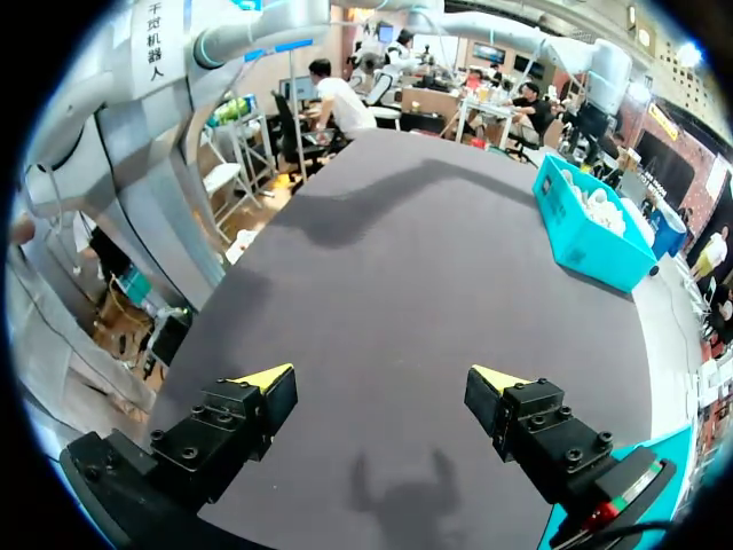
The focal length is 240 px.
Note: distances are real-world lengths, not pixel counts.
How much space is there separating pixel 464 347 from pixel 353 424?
18.9cm

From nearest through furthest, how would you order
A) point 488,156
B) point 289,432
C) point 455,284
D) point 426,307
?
point 289,432, point 426,307, point 455,284, point 488,156

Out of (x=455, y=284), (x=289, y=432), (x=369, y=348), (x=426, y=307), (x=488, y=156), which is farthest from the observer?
(x=488, y=156)

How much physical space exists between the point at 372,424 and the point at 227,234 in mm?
1809

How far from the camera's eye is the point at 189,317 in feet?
2.56

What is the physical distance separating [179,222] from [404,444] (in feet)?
2.27

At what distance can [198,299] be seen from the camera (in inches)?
25.10

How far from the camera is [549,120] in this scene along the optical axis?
1.93m

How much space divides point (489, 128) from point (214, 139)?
3057 mm

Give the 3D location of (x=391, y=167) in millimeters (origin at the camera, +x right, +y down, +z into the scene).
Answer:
(25, -329, 643)

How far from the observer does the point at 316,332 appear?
337 millimetres

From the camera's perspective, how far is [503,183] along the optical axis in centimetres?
64.2

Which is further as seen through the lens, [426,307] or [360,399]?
[426,307]

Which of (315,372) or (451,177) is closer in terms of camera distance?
(315,372)

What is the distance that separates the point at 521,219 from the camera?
53.4 cm

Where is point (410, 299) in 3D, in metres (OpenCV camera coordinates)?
(0.044, 0.028, 0.378)

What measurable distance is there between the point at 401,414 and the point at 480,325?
181mm

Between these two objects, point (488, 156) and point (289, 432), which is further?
point (488, 156)

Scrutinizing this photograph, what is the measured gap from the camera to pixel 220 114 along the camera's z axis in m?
1.22

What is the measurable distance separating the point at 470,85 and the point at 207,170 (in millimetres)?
2973

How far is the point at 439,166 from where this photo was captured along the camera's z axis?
0.67m

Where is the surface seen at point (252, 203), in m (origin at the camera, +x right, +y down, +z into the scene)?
(-1.102, -0.667, 1.763)

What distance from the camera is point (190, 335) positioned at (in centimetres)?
31.1
